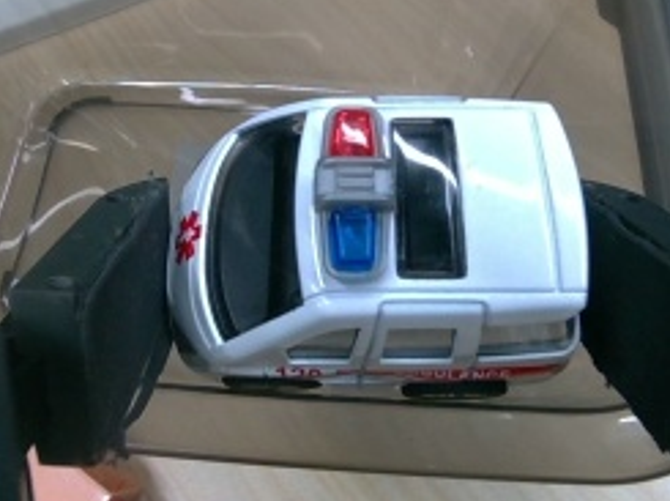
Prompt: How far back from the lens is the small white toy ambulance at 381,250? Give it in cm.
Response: 7.6 cm from the camera.

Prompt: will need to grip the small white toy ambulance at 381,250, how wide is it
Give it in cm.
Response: 4.0 cm wide.

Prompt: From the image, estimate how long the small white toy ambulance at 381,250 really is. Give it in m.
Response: 0.057 m or so.

